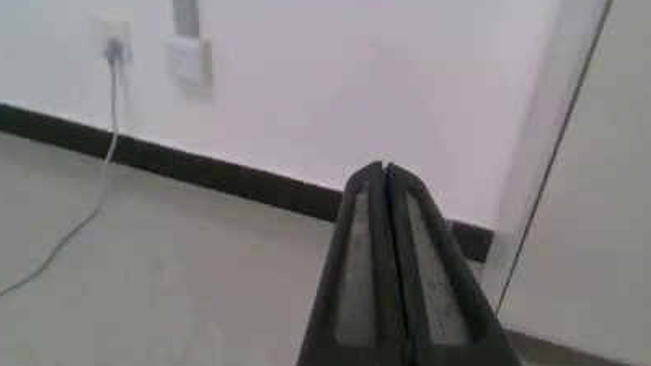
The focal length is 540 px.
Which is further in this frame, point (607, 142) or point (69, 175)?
point (69, 175)

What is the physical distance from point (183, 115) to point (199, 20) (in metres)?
0.153

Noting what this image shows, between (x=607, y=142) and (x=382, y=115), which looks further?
(x=382, y=115)

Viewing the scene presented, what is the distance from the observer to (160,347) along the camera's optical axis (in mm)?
639

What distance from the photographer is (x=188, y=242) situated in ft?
2.498

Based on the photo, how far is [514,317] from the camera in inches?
20.66

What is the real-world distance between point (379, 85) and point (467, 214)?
0.711 feet

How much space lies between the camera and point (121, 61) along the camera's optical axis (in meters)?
0.797

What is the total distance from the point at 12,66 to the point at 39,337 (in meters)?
0.467

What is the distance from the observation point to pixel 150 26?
0.748 meters

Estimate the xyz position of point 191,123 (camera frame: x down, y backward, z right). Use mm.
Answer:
(-89, -812, -201)

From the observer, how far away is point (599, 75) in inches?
14.71

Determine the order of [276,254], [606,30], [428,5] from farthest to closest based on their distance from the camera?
[276,254] > [428,5] > [606,30]

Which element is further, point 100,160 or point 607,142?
point 100,160

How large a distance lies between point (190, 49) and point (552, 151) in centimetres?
49.5

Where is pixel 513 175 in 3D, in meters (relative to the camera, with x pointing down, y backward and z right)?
(-0.009, -0.648, 0.230)

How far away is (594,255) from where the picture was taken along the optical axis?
45.6cm

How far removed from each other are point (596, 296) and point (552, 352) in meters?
0.165

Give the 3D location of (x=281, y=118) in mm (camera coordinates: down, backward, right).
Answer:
(-90, -754, -61)

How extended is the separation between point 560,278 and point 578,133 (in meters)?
0.151

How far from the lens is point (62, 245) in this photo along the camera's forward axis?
2.490ft

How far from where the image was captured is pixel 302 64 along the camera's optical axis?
700 mm

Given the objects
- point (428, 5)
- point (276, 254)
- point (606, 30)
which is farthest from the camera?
point (276, 254)
